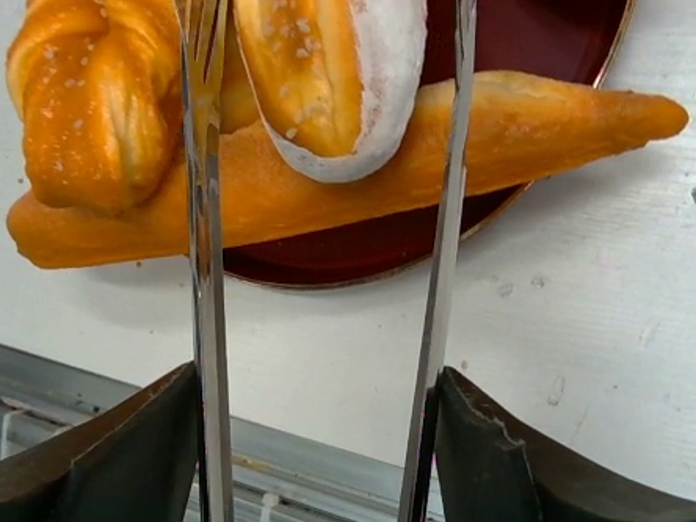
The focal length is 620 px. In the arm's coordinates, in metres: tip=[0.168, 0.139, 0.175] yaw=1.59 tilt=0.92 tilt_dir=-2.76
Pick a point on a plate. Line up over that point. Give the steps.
Plate: at (551, 25)
Where the gripper would land: (474, 334)
Offset right in the picture ≈ 0.034 m
Offset up in the picture ≈ 0.140 m
Picture right, in the arm's axes = (cos(yaw), sin(yaw)) = (cos(1.59), sin(1.59)) = (-0.019, 1.000)
Picture up, in the arm's axes = (-sin(yaw), cos(yaw)) = (-1.000, -0.019)
Move = offset right × picture right + offset up × picture up = 0.034 × (-0.019, 1.000) + 0.140 × (-1.000, -0.019) = (-0.141, 0.031) m
Target = tip + move = (0.168, 0.139) + (-0.141, 0.031) = (0.027, 0.170) m
Length of the move = √((-0.141)² + 0.031²) = 0.144 m
Already lined up (within 0.02 m)? 0.144 ≥ 0.02, so no
